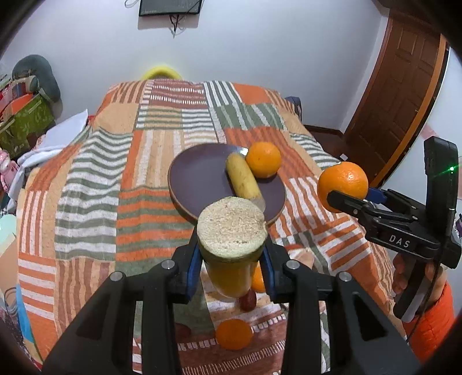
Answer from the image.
Q1. If the orange @ (x=264, y=159) were put where the small dark red fruit @ (x=248, y=300) is and the small dark red fruit @ (x=248, y=300) where the orange @ (x=264, y=159) is, would the small dark red fruit @ (x=248, y=300) be moving away from the camera?
A1. Yes

Q2. Suppose scene points in front of the lens get negative z values. Which object's z is the minimum of the two, the small dark red fruit @ (x=248, y=300) or the orange @ (x=264, y=159)?
A2. The orange

Q3. A graduated filter darkens the photo progressively toward its bottom edge. Which of the orange @ (x=264, y=159) or the small dark red fruit @ (x=248, y=300) gets darkened more?
A3. The small dark red fruit

Q4. With a dark bar growing down from the image's top, would the small dark red fruit @ (x=248, y=300) stay uncovered longer than the orange @ (x=264, y=159)?
A4. Yes

